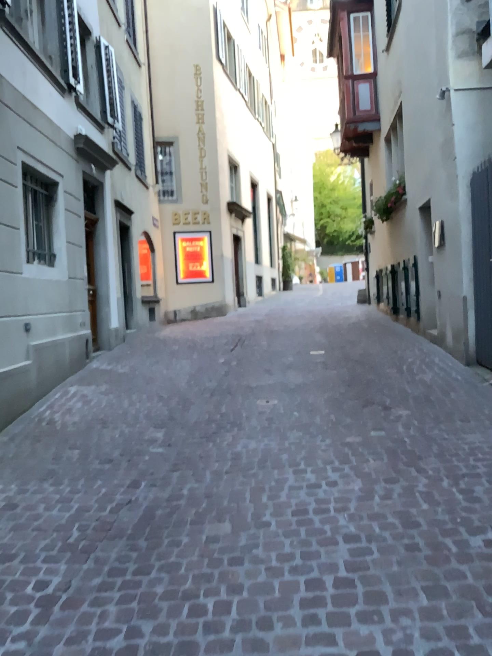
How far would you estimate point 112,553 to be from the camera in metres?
2.56

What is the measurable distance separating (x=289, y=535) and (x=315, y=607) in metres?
0.55

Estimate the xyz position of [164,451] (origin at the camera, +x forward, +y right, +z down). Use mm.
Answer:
(3971, -583, 939)

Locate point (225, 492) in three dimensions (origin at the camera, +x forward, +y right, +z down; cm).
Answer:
(316, -11, 98)

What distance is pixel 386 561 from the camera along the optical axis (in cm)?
227

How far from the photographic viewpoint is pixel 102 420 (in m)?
4.79

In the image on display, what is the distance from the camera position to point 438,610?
1935 millimetres

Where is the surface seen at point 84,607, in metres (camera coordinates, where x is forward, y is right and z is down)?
(2.17, -0.63, 1.13)

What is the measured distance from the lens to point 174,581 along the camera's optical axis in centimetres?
228

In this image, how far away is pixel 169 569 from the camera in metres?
2.38

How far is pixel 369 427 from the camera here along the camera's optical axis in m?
4.08

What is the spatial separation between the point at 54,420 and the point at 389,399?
2.94 meters

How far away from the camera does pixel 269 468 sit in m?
3.45

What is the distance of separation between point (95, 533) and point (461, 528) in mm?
1757

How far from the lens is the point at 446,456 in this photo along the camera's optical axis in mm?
3385

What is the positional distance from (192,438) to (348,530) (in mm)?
1898
